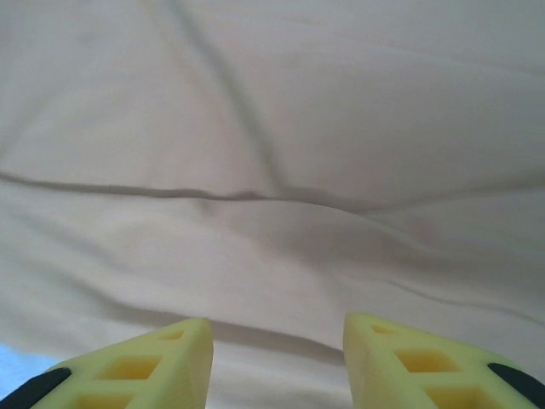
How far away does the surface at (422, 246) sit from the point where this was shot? ~15.7 cm
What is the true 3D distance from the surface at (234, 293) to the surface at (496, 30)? ~18.0 cm
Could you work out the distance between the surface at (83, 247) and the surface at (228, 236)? ~9.0 cm
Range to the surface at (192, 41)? ~18.8 cm
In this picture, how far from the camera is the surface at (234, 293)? ~17.1 cm
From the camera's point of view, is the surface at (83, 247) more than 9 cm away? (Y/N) Y
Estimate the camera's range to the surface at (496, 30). ~15.6 cm
